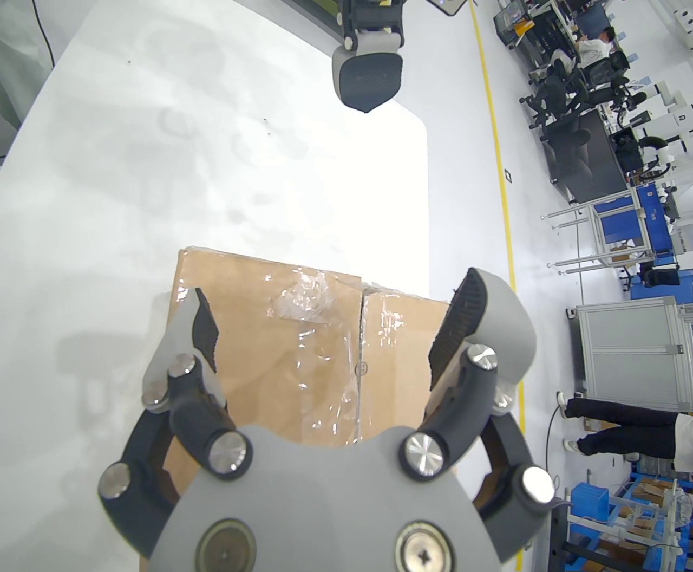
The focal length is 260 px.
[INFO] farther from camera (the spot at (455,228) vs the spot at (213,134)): the spot at (455,228)
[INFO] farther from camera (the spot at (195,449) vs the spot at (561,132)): the spot at (561,132)
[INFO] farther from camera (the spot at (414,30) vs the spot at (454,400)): the spot at (414,30)
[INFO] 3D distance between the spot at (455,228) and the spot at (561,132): 2.4 metres
